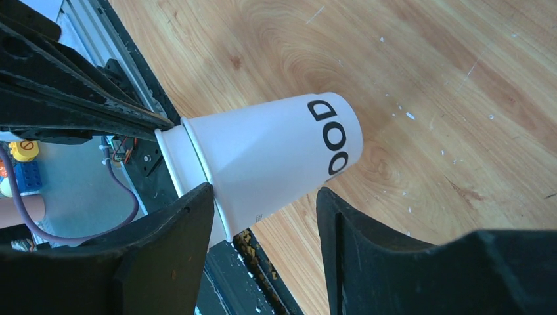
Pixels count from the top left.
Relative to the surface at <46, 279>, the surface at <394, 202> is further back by 198 mm.
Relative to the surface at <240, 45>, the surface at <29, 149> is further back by 323 mm.
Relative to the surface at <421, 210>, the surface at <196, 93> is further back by 133 mm.
